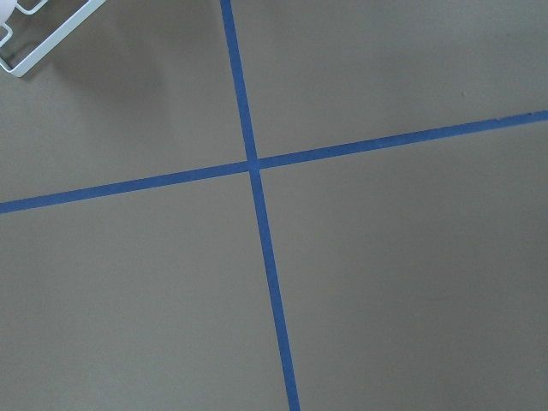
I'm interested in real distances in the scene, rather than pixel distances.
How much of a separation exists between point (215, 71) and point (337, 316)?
26.0cm

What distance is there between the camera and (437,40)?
14.77 inches

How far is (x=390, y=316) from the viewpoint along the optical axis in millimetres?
379

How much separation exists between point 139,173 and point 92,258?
93 millimetres

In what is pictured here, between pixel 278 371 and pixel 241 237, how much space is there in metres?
0.132

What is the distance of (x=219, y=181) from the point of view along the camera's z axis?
1.242 ft

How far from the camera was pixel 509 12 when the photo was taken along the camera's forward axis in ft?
1.228

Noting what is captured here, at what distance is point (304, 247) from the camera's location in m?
0.379

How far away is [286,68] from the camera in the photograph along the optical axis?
37.7cm

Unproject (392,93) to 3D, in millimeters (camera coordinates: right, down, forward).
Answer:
(112, -108, 376)

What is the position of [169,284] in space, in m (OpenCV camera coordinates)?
(-0.100, 0.073, 0.380)

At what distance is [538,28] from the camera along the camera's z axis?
0.374 m

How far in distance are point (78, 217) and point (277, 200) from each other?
0.627 feet

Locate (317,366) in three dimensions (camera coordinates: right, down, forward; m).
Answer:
(0.041, 0.151, 0.380)

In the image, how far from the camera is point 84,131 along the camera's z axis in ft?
1.244

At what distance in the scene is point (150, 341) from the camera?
38.1 cm

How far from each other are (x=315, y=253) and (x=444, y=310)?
0.134 meters

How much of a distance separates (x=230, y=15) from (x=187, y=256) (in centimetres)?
23.2
